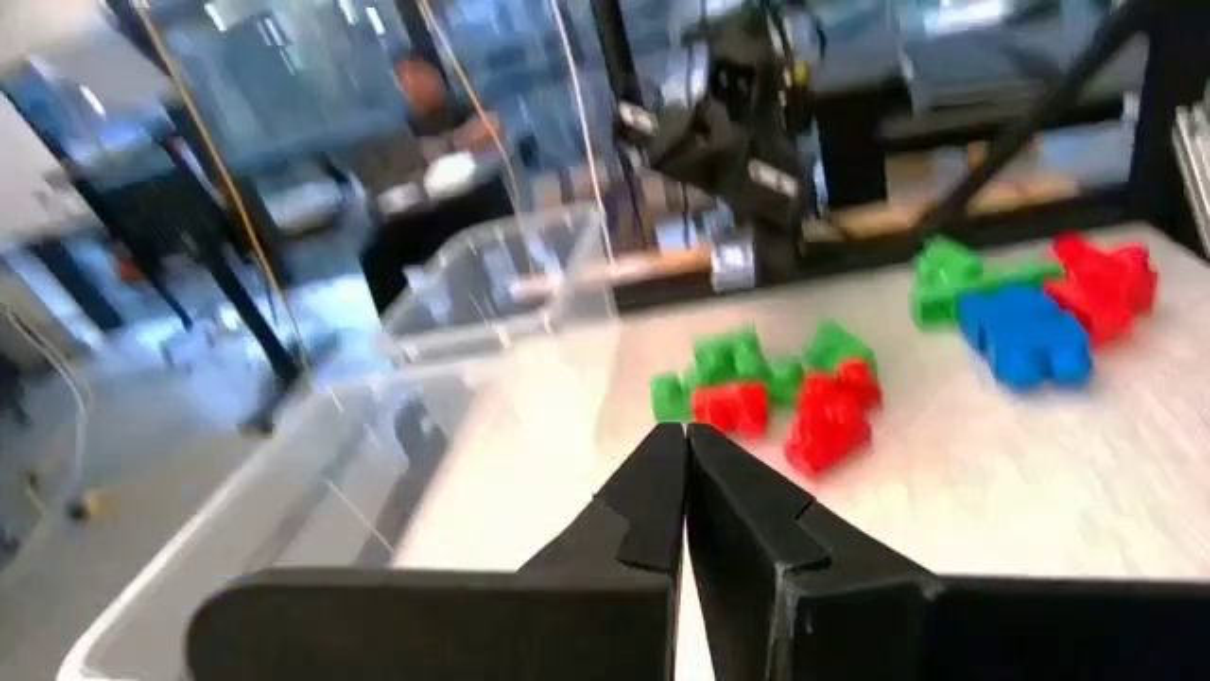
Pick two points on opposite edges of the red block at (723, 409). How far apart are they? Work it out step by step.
Physical span ≈ 6.3 cm
Opposite edges: (692, 409), (768, 409)
Apparent span = 768 - 692 = 76 px
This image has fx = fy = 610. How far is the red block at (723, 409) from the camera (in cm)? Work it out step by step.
Distance = focal length × physical span / apparent span = 610 × 6.3 / 76 = 50.6 cm
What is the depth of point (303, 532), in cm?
43.9
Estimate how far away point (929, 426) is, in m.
0.465
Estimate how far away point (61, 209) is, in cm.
328.9
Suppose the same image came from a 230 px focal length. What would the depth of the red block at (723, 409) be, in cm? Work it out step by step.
Distance = focal length × physical span / apparent span = 230 × 6.3 / 76 = 19.1 cm
